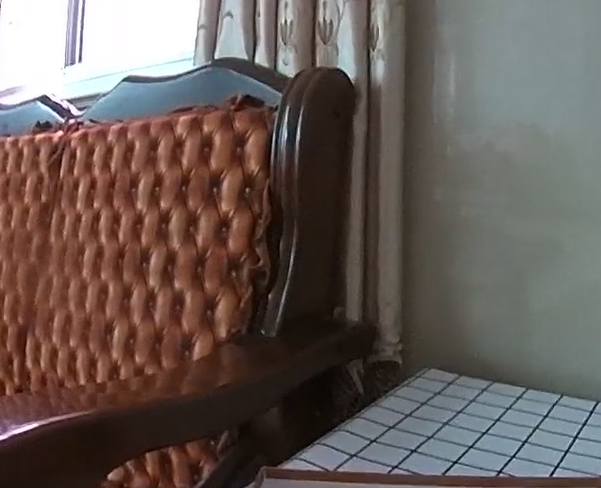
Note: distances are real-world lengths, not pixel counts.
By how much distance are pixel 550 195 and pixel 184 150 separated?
0.49 meters

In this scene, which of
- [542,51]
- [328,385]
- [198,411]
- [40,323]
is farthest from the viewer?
[40,323]

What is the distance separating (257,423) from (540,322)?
0.38 meters

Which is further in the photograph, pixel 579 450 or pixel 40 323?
pixel 40 323

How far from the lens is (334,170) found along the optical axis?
88.0cm

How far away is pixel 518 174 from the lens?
83.0 centimetres

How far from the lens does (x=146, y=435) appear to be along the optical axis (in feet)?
1.83

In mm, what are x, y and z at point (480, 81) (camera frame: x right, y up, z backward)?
(227, 218, -849)

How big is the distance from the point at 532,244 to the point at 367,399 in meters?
0.32

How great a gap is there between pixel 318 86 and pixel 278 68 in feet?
0.41

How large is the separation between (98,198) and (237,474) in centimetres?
48.4

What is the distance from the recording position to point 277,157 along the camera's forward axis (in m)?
0.83

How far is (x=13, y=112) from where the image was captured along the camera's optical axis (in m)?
1.29

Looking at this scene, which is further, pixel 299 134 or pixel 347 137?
pixel 347 137

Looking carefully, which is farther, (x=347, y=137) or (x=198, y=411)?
(x=347, y=137)

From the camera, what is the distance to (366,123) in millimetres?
897

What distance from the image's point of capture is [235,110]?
89.5cm

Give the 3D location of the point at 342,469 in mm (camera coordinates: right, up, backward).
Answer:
(36, -215, -623)

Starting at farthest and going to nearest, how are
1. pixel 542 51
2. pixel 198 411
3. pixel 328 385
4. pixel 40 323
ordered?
pixel 40 323
pixel 328 385
pixel 542 51
pixel 198 411

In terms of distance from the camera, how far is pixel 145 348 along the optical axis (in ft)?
2.94

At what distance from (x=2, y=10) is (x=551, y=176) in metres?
1.63

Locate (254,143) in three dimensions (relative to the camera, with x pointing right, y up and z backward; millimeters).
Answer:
(-61, 127, -854)

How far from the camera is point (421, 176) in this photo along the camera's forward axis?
91.2 cm
